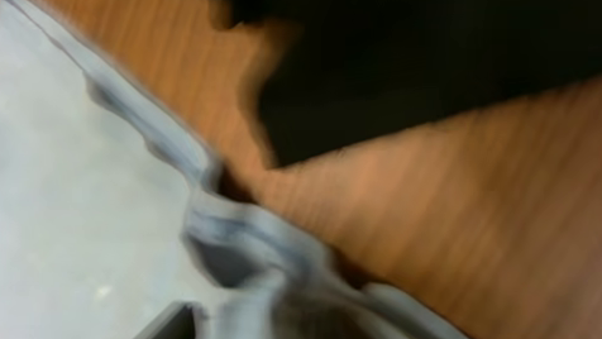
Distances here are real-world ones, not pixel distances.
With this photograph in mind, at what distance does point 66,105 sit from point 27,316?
4.10 inches

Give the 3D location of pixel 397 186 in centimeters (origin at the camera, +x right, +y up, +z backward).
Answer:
(3.0, -0.5, -13.4)

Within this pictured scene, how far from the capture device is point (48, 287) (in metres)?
0.179

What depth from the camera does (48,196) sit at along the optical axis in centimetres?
17.6

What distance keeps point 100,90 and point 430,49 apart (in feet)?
0.421

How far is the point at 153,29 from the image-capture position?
157mm

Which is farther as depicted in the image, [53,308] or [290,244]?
[53,308]

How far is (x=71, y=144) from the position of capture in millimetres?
171

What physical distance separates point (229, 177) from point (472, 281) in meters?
0.087

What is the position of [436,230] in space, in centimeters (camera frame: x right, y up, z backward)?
(4.2, -1.9, -13.1)

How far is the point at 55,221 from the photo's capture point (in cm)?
17.6

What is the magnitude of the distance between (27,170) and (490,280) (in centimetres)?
19.4

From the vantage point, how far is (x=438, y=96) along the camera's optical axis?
126mm

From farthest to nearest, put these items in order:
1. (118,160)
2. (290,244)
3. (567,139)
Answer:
(118,160) > (290,244) > (567,139)

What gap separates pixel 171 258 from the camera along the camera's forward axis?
0.521 feet

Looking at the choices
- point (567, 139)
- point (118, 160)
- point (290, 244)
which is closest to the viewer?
point (567, 139)

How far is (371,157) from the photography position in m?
0.136

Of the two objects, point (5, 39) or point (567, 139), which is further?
point (5, 39)

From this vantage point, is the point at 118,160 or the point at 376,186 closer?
the point at 376,186

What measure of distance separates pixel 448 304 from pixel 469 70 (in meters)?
0.071

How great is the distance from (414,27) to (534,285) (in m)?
0.083

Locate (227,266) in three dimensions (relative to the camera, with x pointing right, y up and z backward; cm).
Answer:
(-2.7, -3.6, -14.9)

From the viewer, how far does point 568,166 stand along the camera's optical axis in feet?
0.397
